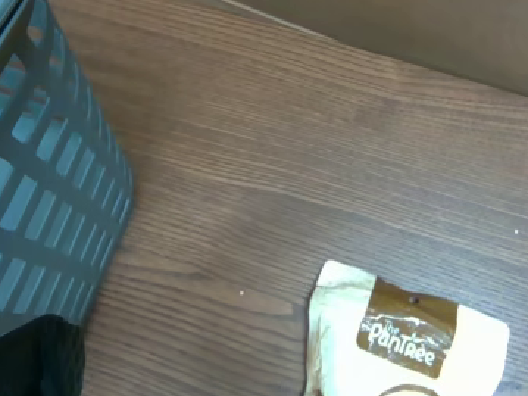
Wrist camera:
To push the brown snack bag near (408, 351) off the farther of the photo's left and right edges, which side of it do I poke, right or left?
right
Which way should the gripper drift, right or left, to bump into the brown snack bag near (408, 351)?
right
